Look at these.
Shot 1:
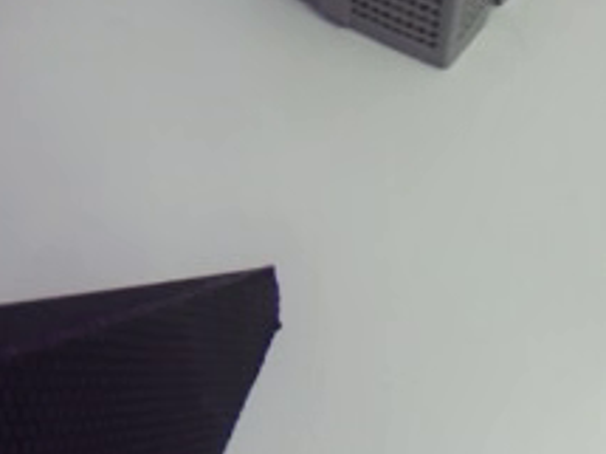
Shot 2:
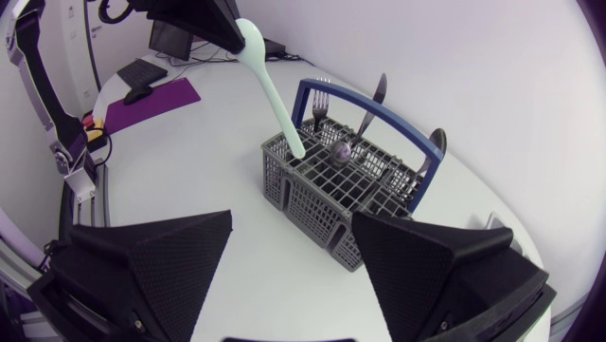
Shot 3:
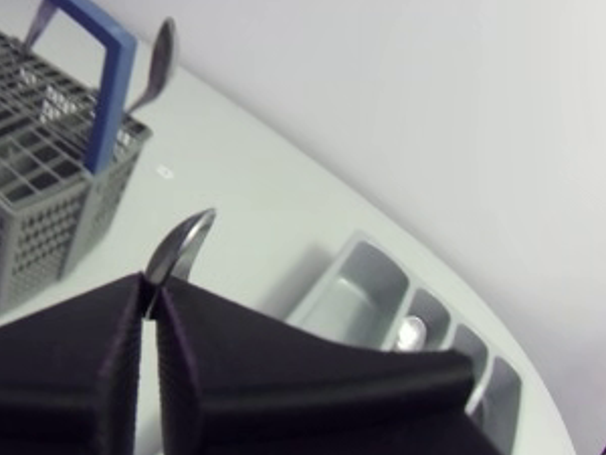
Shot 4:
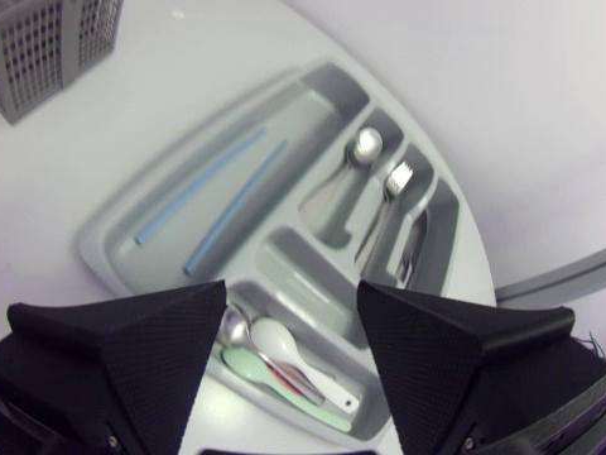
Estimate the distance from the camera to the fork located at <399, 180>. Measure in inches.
14.7
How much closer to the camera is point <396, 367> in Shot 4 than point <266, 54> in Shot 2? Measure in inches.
35.1
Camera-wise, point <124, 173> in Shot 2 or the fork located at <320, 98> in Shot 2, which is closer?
fork located at <320, 98> in Shot 2
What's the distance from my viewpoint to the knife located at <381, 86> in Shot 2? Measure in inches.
11.1
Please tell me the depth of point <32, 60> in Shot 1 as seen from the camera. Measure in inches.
14.4
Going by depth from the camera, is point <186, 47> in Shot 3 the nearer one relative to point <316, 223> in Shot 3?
No
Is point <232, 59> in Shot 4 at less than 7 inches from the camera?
No
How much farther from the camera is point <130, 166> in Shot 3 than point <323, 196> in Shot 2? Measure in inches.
2.9
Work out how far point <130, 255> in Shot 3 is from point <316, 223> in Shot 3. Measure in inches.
10.4
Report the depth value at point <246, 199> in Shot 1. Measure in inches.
12.4
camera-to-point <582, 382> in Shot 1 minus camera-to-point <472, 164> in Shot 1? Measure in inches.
-2.0
